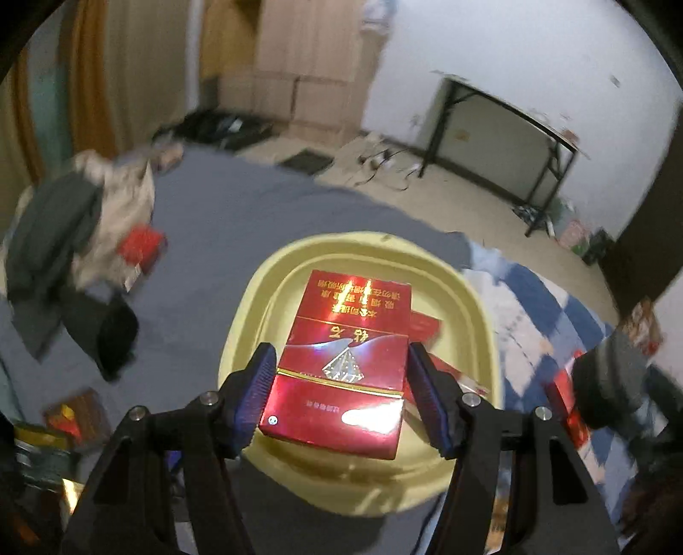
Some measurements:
### Where in the image do you see a red cigarette box, and how far from the camera (in m)? (Use "can't see it" if it's out of view.)
(346, 359), 0.108 meters

### What is the distance between the camera and the black table at (509, 108)? (Use "can't see it" if it's out of view.)
1.000 meters

### Less than 0.63 meters from the camera: is that where the yellow tray at (474, 308) is? (Use "can't see it" if it's out of view.)
yep

